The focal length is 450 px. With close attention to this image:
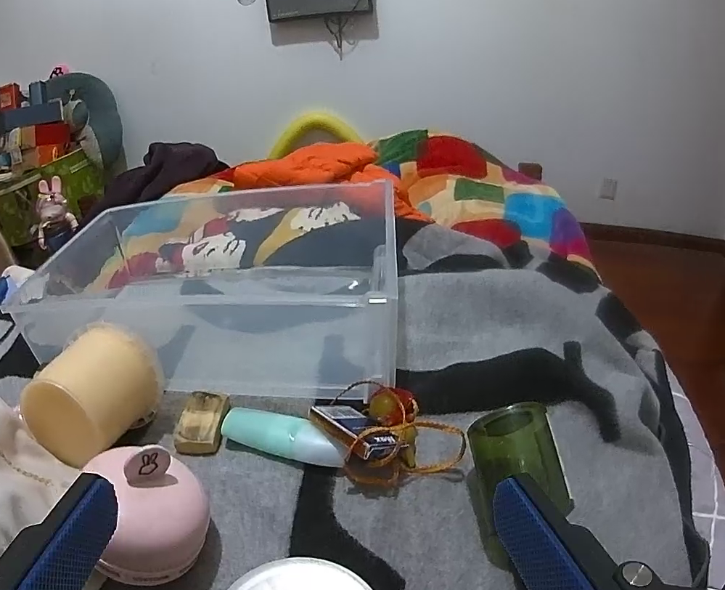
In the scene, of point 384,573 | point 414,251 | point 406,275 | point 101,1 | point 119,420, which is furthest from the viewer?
point 101,1

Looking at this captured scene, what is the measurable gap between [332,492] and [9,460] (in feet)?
0.500

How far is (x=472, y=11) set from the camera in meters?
1.469

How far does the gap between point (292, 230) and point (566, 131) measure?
1.773 metres

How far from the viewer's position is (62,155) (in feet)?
4.864

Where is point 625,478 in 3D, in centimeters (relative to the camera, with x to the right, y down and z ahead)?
(14.8, 9.2, 19.9)

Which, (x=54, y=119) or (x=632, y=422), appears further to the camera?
(x=54, y=119)

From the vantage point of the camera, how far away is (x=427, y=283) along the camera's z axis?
334mm

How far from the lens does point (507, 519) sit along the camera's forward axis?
93 millimetres

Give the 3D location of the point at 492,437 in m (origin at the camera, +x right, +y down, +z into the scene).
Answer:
(0.059, 0.061, 0.187)

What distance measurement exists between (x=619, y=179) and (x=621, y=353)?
1909 millimetres

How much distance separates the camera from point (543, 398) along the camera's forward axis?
0.819ft

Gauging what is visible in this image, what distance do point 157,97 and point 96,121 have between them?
27.9cm

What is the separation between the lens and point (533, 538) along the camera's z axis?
0.261 ft

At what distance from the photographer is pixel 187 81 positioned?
1635 millimetres

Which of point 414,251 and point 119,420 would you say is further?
point 414,251

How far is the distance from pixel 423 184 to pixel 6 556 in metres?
0.907

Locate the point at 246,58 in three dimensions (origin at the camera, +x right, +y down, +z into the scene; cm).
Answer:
(-43.2, -97.3, 159.9)

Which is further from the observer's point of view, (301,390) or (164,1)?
(164,1)

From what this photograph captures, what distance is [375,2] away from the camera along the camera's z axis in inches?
57.98

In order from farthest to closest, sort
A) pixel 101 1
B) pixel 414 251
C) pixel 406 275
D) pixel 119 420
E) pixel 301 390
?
pixel 101 1, pixel 414 251, pixel 406 275, pixel 301 390, pixel 119 420

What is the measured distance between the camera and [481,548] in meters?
0.176

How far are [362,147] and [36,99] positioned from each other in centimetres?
161.7
